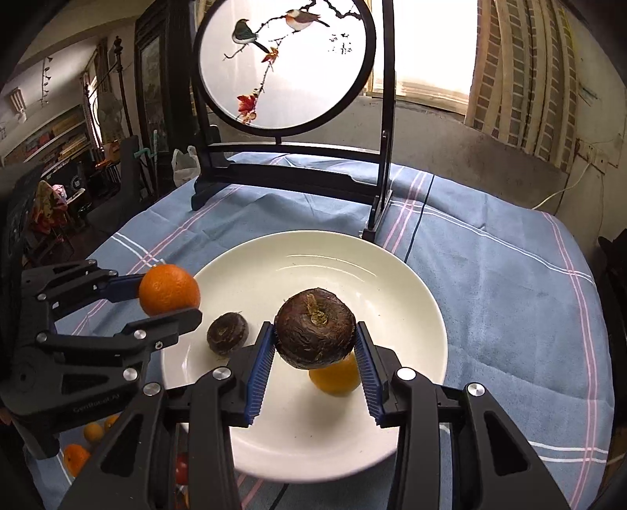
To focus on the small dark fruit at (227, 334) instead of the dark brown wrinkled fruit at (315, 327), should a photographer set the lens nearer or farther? farther
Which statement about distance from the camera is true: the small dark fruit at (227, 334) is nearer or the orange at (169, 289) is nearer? the orange is nearer
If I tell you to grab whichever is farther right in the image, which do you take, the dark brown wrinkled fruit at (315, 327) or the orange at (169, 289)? the dark brown wrinkled fruit
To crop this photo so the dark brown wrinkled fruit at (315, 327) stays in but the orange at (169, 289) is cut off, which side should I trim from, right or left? left
